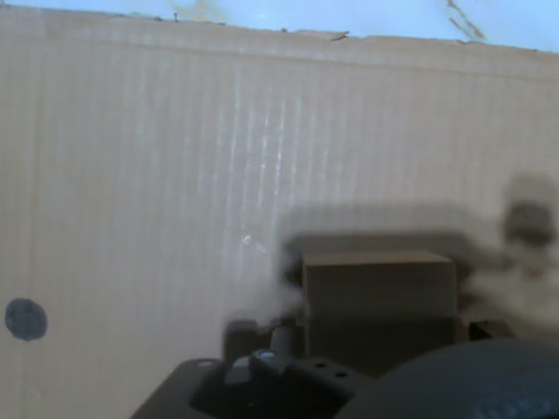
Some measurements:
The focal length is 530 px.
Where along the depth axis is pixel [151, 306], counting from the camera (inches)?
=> 10.8 inches.
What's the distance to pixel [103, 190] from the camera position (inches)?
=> 10.7 inches.
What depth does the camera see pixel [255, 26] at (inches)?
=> 10.6 inches.
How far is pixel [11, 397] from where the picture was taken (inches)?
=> 10.9 inches.
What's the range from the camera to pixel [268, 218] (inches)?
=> 10.7 inches.
